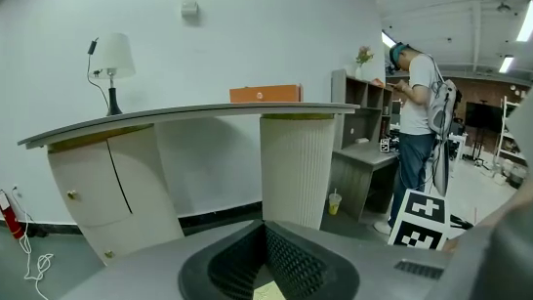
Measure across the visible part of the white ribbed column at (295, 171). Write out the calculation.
Actual span ≈ 24.6 cm
Endpoints: (262, 171), (329, 171)
Span in pixels = 329 - 262 = 67 px
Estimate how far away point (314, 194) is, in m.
0.504
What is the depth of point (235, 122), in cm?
83.4
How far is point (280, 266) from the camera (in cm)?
7.6
